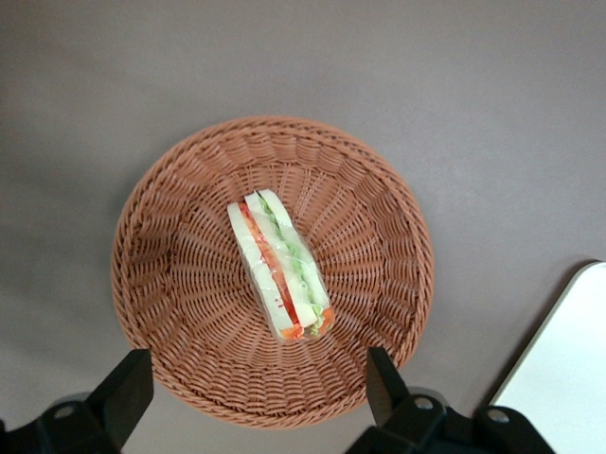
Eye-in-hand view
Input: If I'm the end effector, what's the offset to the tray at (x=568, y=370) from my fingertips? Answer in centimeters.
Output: 30.6 centimetres right / 14.0 centimetres down / 22.1 centimetres forward
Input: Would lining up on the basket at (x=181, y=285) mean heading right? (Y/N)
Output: N
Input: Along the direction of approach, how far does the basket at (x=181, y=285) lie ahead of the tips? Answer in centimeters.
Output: Around 20.7 centimetres
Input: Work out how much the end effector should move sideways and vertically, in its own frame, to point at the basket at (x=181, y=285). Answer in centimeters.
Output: 11.3 centimetres left / 3.7 centimetres down
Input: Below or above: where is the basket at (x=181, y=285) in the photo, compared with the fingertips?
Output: Above
